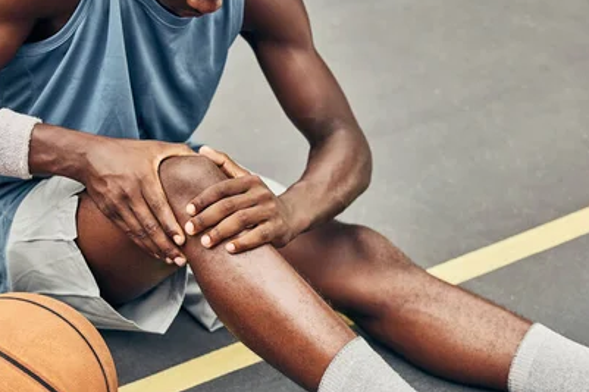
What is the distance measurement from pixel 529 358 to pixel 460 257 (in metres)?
0.86

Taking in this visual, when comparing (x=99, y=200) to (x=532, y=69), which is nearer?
(x=99, y=200)

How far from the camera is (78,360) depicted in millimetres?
2798

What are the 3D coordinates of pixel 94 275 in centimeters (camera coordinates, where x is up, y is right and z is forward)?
(-21, -53, 318)

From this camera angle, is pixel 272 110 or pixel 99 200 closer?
pixel 99 200

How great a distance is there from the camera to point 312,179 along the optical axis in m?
3.28

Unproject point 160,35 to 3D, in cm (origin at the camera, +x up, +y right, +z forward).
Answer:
(43, -36, 318)

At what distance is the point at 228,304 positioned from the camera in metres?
2.76

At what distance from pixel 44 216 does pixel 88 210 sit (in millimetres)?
140

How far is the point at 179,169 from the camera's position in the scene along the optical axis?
2830 mm

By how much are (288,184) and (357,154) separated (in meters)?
0.91

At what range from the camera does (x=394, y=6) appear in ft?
18.6

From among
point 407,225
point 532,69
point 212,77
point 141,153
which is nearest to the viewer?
point 141,153

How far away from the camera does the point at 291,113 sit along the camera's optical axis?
355 cm

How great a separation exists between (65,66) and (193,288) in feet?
2.73

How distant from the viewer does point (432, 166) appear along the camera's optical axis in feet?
14.7

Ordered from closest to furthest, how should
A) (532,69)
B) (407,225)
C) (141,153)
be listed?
(141,153) → (407,225) → (532,69)

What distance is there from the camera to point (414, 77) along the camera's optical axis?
507 centimetres

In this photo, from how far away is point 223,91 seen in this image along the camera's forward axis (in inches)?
194

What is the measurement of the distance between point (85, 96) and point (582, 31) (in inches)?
117

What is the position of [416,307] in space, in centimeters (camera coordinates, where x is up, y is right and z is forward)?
(-31, 33, 328)

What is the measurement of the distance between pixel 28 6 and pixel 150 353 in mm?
1115

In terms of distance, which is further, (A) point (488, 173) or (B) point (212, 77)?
(A) point (488, 173)
